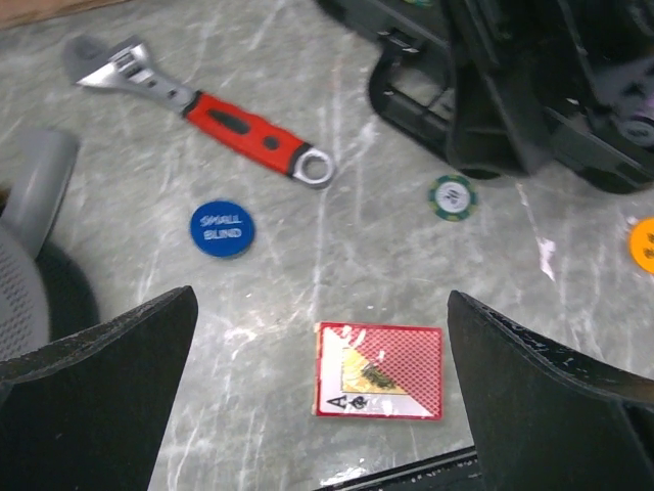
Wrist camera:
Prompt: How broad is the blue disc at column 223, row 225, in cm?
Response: About 4.9 centimetres

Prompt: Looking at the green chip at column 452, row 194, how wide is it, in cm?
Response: About 3.7 centimetres

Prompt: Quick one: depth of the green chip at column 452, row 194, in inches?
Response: About 14.4 inches

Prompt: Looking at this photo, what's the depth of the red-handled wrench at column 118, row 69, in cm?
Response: About 36.9 centimetres

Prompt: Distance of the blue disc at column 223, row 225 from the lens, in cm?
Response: About 34.7 centimetres

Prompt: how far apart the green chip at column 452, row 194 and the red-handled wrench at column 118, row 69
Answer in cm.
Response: About 30.0 centimetres

